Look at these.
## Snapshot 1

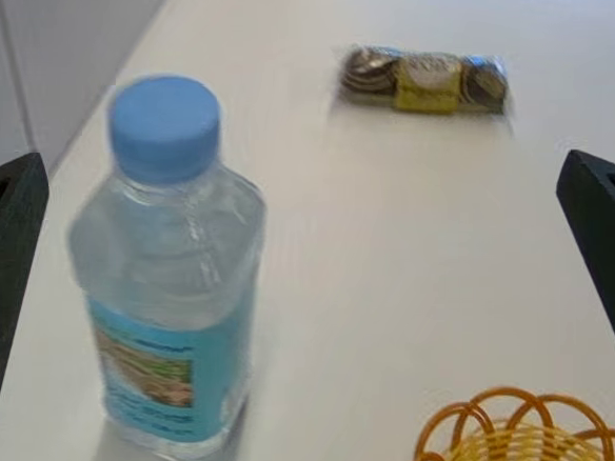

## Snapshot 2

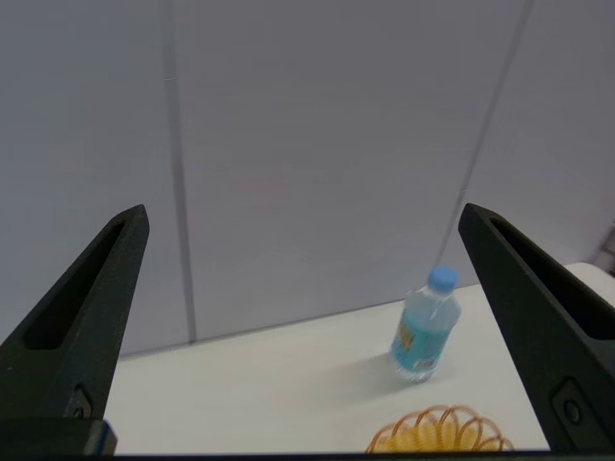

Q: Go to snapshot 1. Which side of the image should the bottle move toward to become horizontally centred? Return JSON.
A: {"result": "right"}
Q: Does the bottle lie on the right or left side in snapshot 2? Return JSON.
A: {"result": "right"}
